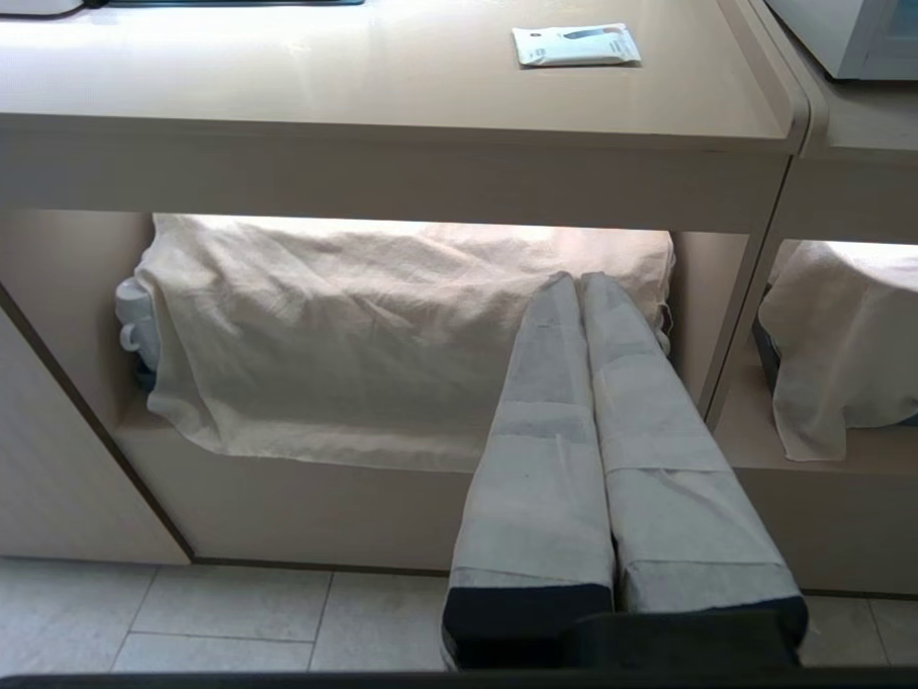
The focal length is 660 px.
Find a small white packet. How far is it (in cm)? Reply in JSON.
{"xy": [564, 45], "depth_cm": 68.2}
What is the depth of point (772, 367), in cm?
100.6
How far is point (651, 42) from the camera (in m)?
0.700
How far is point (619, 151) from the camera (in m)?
0.570
